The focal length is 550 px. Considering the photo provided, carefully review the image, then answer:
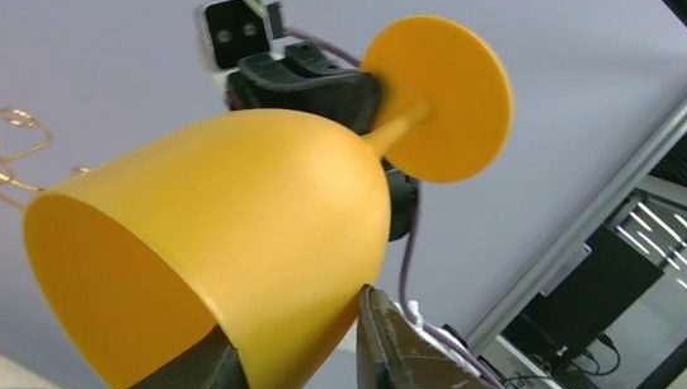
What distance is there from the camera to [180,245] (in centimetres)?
10.9

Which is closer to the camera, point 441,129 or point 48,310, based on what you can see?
point 441,129

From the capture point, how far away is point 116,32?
707 mm

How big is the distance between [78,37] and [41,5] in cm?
5.6

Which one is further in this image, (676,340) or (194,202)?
(676,340)

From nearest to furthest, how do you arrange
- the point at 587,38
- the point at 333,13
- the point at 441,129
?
1. the point at 441,129
2. the point at 333,13
3. the point at 587,38

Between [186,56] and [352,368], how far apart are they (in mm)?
532

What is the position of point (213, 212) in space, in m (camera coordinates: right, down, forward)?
(-0.029, 0.004, 0.119)

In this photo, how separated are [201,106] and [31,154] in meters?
0.24

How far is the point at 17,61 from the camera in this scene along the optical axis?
699 millimetres

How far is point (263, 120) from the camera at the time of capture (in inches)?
6.06

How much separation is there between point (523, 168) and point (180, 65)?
50.5 cm

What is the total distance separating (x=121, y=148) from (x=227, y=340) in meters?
0.70

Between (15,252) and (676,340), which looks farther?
(676,340)

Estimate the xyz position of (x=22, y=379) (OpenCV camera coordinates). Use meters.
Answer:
(-0.441, 0.253, 0.709)

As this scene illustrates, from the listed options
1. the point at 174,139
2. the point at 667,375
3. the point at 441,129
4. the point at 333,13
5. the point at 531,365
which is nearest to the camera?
the point at 174,139

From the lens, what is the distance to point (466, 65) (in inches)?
9.15

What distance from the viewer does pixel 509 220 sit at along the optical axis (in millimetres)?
839

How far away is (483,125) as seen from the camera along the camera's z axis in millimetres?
236

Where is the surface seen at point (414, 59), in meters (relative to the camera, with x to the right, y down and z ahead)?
(0.030, -0.057, 0.240)

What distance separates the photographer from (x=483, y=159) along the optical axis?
0.24m

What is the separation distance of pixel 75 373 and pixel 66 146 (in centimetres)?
33.5

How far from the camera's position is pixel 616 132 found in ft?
2.70
